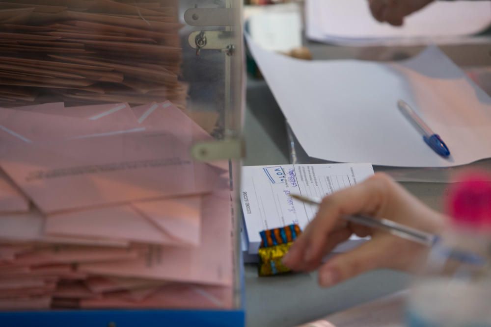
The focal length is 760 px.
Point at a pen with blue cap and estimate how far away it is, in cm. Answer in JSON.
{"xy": [424, 130], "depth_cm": 107.3}
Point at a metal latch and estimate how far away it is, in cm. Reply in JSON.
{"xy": [218, 150], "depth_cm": 65.3}
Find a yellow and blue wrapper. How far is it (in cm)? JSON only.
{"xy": [276, 248], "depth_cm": 81.5}
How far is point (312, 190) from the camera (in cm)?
91.4
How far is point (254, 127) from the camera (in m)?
1.133
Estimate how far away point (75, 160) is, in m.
0.717
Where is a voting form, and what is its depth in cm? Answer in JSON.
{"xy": [285, 184], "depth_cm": 92.9}
